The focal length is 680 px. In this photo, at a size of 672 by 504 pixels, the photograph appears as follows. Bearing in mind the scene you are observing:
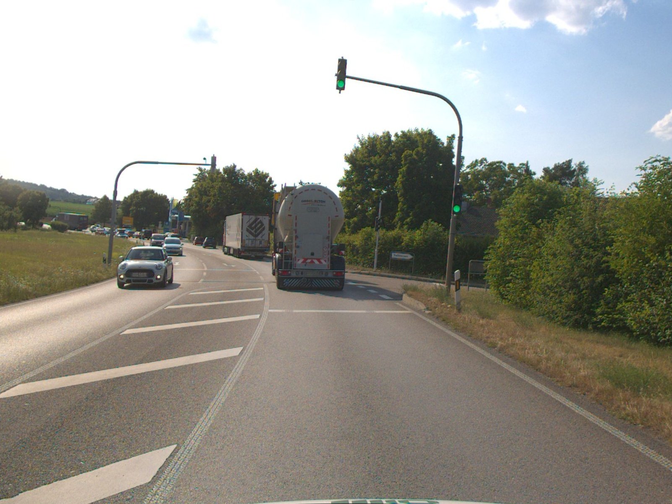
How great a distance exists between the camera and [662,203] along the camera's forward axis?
490 inches

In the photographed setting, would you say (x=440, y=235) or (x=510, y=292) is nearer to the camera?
(x=510, y=292)

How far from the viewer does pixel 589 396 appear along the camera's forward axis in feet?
23.8

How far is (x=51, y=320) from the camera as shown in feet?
45.5

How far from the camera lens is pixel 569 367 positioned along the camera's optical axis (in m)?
8.97

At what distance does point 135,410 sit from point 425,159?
43015 mm

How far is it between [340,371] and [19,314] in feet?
31.6

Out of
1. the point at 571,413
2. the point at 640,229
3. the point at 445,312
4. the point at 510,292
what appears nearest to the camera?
the point at 571,413

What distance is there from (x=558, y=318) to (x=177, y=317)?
830 centimetres

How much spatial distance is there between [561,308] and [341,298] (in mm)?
7837

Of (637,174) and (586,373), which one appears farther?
(637,174)

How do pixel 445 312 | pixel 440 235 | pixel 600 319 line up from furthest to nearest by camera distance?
pixel 440 235 → pixel 445 312 → pixel 600 319

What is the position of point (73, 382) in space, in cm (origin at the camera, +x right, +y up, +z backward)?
(-292, -138, -760)

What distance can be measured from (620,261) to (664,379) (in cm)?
554

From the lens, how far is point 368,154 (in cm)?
5598

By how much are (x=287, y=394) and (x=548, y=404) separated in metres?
2.71

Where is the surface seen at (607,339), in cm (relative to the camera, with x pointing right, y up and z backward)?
(492, -152, -1223)

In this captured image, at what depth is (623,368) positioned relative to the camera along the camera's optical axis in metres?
7.87

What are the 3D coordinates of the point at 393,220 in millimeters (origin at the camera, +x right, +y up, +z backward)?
(4189, 2180, -49180)

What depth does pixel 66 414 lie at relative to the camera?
20.3ft

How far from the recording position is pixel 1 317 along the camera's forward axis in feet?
47.3

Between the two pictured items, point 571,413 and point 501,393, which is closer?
point 571,413

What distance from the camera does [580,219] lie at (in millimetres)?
16022
